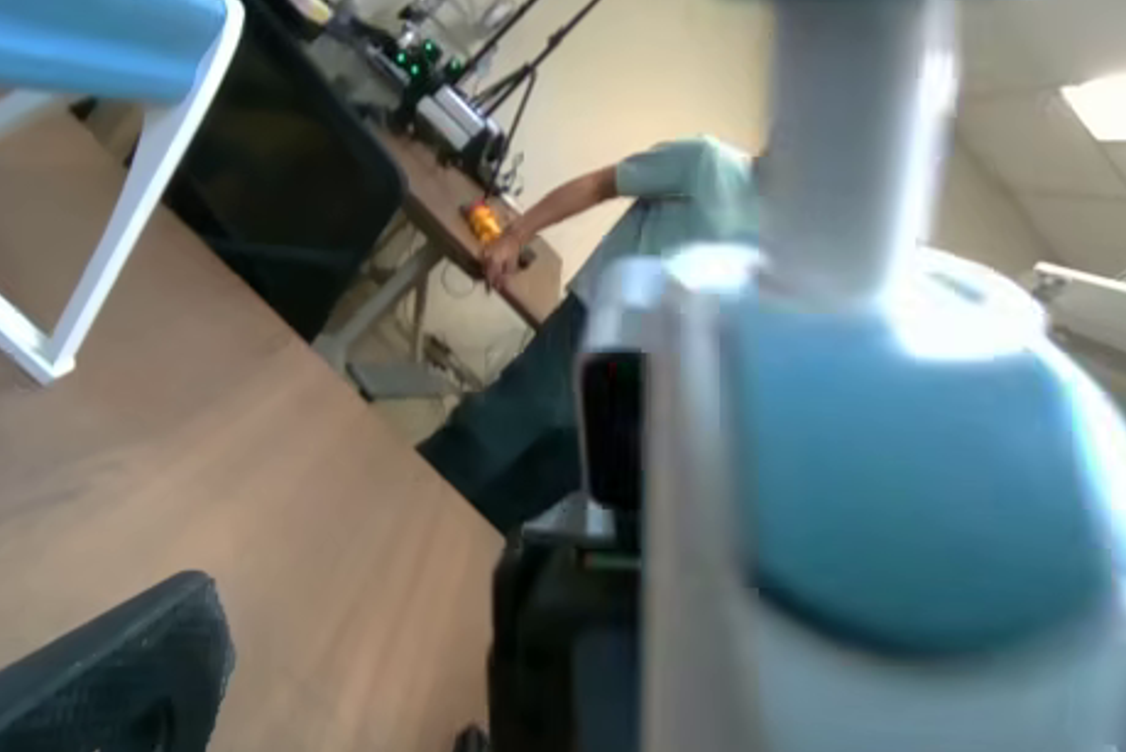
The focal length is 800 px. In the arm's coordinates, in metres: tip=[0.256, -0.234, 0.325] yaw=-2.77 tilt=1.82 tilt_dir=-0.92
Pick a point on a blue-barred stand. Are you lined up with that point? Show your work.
Blue-barred stand: at (13, 20)
Going straight down, the gripper lands: below the image
Offset right in the image ≈ -0.280 m
Offset up in the image ≈ 0.239 m
Image right, in the arm's axes = (cos(yaw), sin(yaw)) = (cos(-2.77), sin(-2.77)) = (-0.932, -0.363)
Image up, in the arm's axes = (-sin(yaw), cos(yaw)) = (0.363, -0.932)
Move = offset right × image right + offset up × image up = -0.280 × (-0.932, -0.363) + 0.239 × (0.363, -0.932) = (0.348, -0.121) m
Goal = tip + move = (0.256, -0.234) + (0.348, -0.121) = (0.604, -0.355) m
Length of the move = √(0.348² + (-0.121)²) = 0.368 m
Lined up (within 0.02 m)? 0.368 ≥ 0.02, so no
